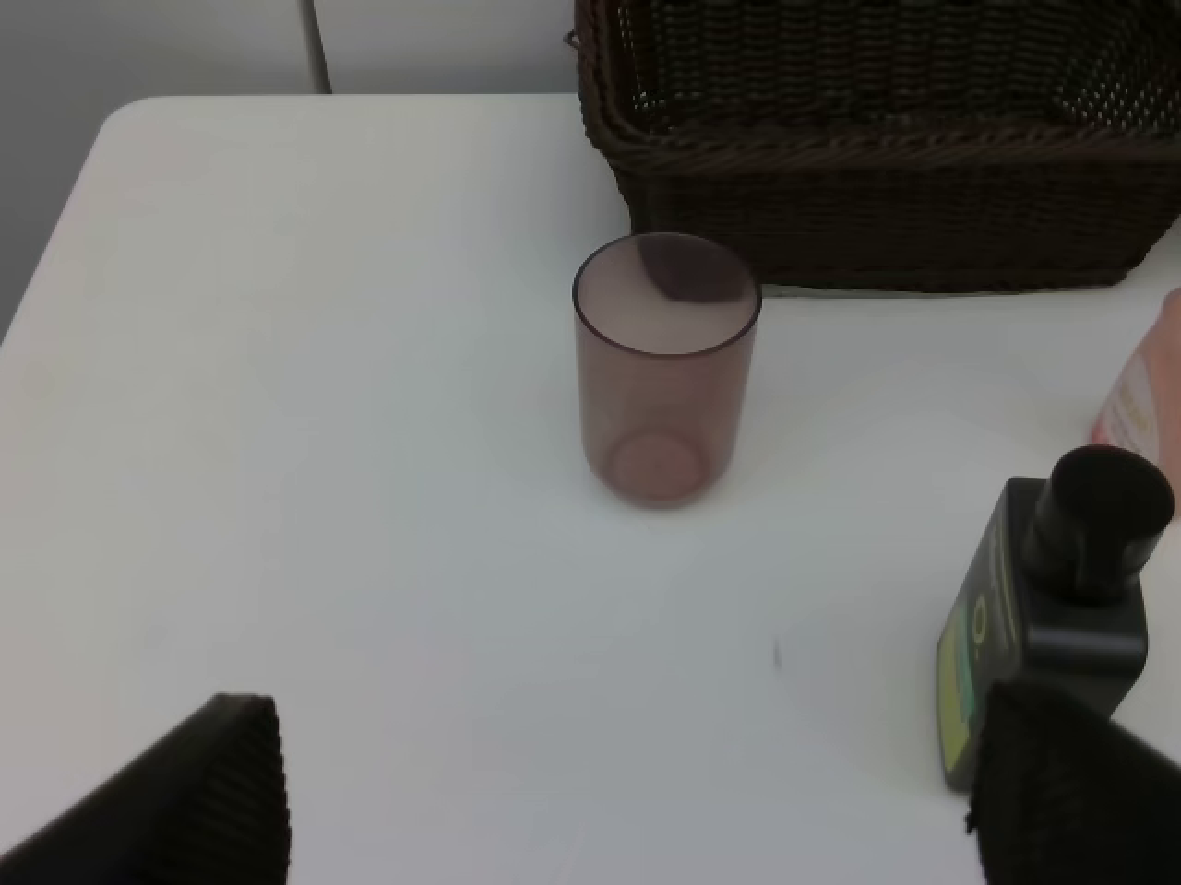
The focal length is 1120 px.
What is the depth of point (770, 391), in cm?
50.7
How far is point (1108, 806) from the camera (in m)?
0.094
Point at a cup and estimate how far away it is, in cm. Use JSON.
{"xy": [665, 367], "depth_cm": 39.5}
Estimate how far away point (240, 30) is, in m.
0.644
